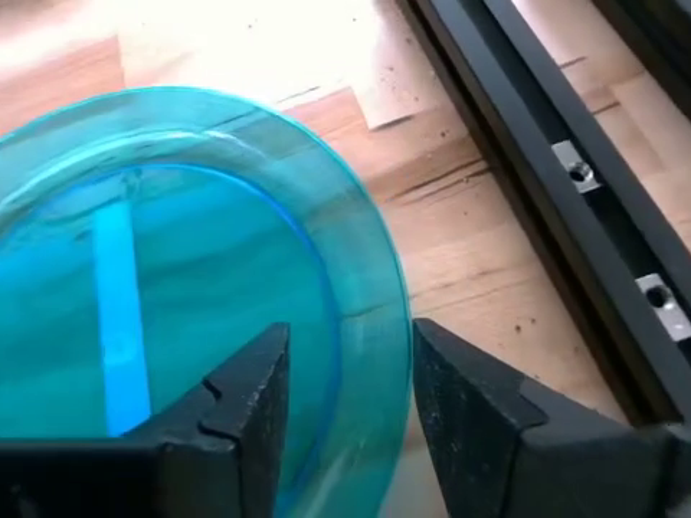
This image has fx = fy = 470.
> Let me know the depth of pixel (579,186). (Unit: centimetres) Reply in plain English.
The depth is 11.7 centimetres.
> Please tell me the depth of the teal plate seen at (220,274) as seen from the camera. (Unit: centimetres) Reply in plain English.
Around 12.9 centimetres.
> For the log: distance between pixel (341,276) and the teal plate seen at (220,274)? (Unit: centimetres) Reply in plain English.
3.4 centimetres
